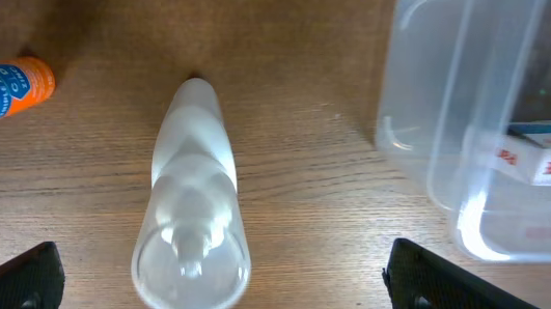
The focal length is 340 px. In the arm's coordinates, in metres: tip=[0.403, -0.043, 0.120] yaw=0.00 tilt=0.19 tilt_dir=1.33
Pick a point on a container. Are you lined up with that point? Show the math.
Container: pixel (474, 28)
Going straight down, the gripper lands at: (224, 258)
Offset right in the picture ≈ 0.159 m
Offset up in the picture ≈ 0.071 m
Picture right, in the arm's axes = (cos(yaw), sin(yaw)) = (cos(0.00), sin(0.00)) = (1.000, 0.000)
Picture up, in the arm's axes = (-sin(yaw), cos(yaw)) = (0.000, 1.000)
Move = offset right · picture right + offset up · picture up = 0.159 · (1.000, 0.000) + 0.071 · (0.000, 1.000) = (0.159, 0.071) m
New position = tip + move = (0.403, -0.043) + (0.159, 0.071) = (0.562, 0.028) m
Distance to move = √(0.159² + 0.071²) = 0.174 m
Lined up (within 0.02 m)? 0.174 ≥ 0.02, so no
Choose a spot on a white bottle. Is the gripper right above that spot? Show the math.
White bottle: pixel (191, 256)
Going straight down, the gripper lands at: (224, 258)
Offset right in the picture ≈ -0.009 m
Offset up in the picture ≈ 0.009 m
Picture right, in the arm's axes = (cos(yaw), sin(yaw)) = (cos(0.00), sin(0.00)) = (1.000, 0.000)
Picture up, in the arm's axes = (-sin(yaw), cos(yaw)) = (0.000, 1.000)
Move = offset right · picture right + offset up · picture up = -0.009 · (1.000, 0.000) + 0.009 · (0.000, 1.000) = (-0.009, 0.009) m
New position = tip + move = (0.403, -0.043) + (-0.009, 0.009) = (0.394, -0.034) m
Distance to move = √((-0.009)² + 0.009²) = 0.013 m
Lined up (within 0.02 m)? 0.013 < 0.02, so yes
